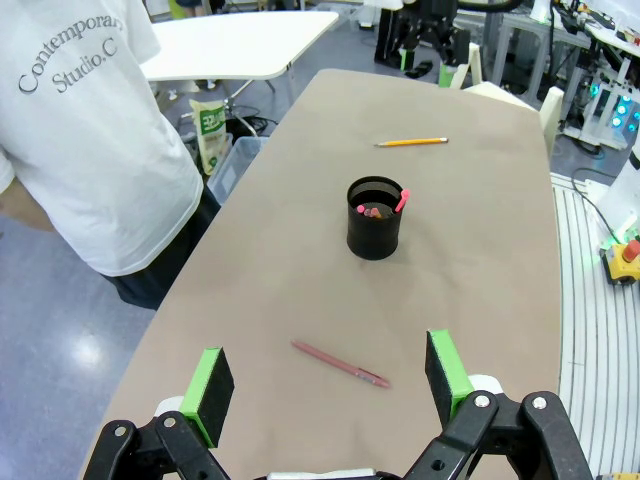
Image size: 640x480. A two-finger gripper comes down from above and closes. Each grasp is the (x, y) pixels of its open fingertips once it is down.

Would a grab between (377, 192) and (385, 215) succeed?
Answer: No

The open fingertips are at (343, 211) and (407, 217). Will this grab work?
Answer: Yes

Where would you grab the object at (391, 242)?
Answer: [[344, 213], [409, 216]]

